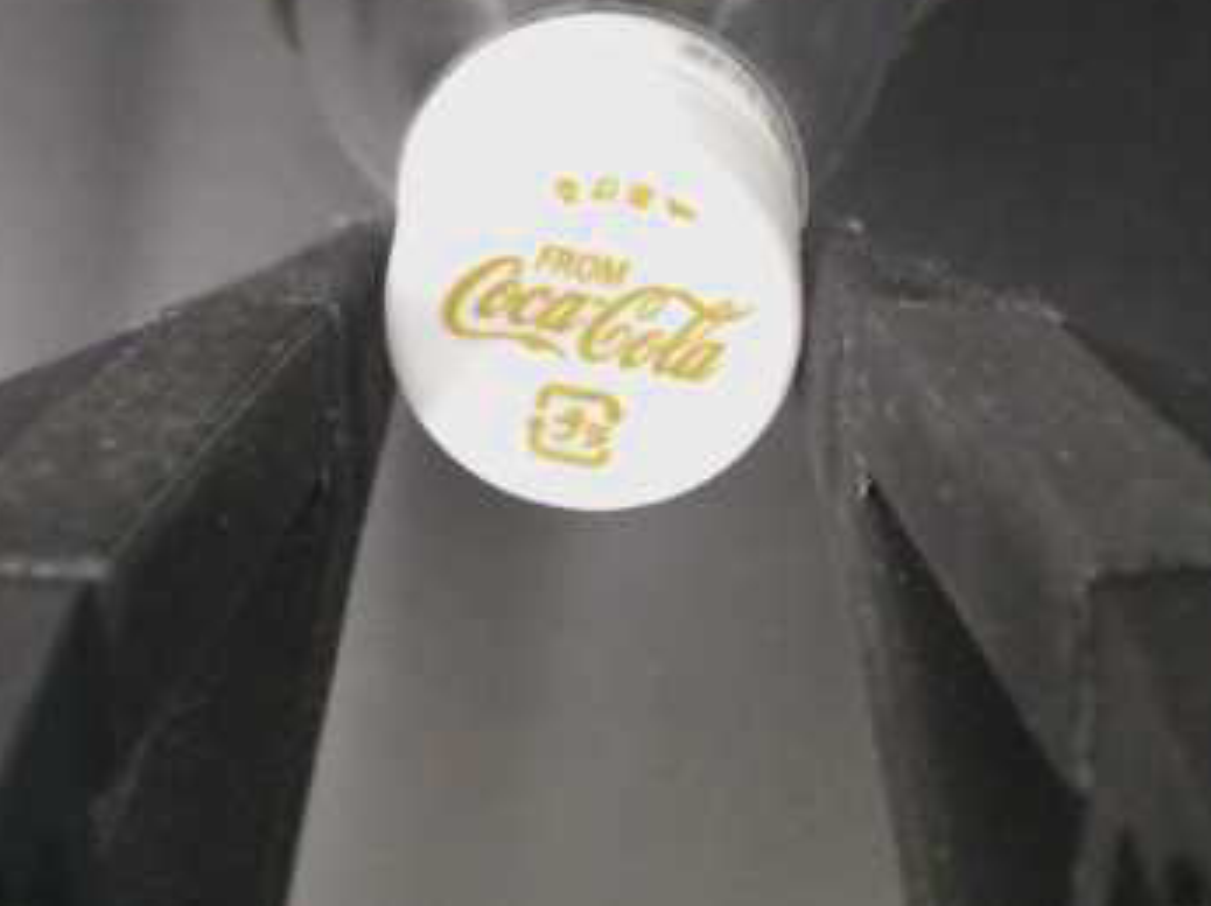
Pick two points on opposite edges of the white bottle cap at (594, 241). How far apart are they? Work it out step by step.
Real size ≈ 3.7 cm
Edges: (587, 509), (601, 9)
Size in pixels = √((601 − 587)² + (509 − 9)²) = 500 px
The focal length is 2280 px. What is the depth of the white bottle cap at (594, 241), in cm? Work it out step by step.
Distance = focal length × real size ÷ size in pixels = 2280 × 3.7 ÷ 500 = 16.9 cm
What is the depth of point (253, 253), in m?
0.380
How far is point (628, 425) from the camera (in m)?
0.162
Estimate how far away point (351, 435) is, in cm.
14.7
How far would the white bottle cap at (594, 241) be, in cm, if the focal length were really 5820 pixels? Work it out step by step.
Distance = focal length × real size ÷ size in pixels = 5820 × 3.7 ÷ 500 = 43.1 cm
